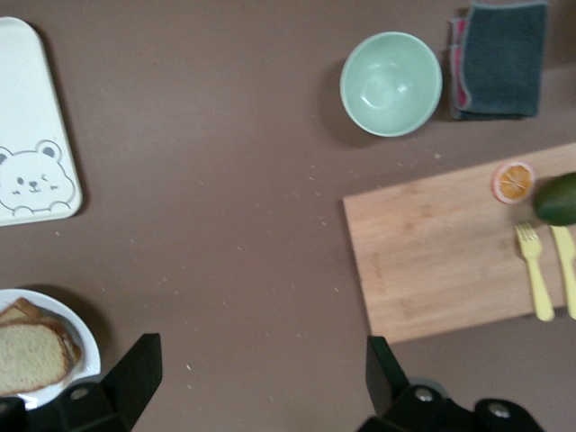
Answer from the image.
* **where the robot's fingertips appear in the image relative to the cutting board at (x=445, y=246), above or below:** below
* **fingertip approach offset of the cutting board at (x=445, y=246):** 13 inches
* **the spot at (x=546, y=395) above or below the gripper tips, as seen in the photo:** below
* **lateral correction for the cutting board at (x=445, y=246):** right
